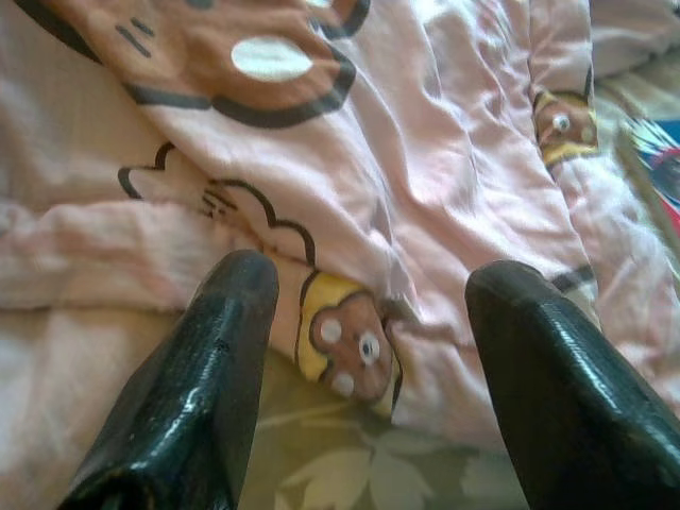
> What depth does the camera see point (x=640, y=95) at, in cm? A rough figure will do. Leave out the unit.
34
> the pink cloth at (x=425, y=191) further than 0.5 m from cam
No.
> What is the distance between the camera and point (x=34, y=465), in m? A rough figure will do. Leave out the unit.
0.17
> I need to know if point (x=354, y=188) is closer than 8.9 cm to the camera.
No.
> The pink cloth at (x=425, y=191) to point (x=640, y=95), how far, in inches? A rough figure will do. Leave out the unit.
9
